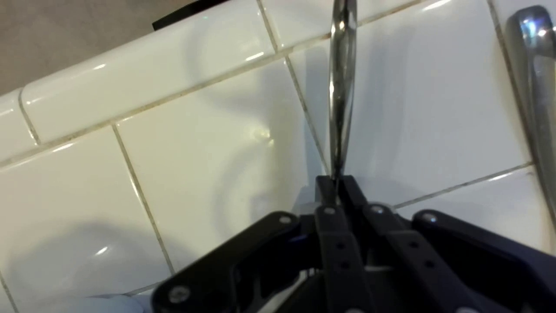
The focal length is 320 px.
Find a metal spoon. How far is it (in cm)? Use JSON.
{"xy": [342, 87], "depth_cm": 15.2}
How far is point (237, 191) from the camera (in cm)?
19.5
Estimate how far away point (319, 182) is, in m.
0.16
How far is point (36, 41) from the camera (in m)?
1.19
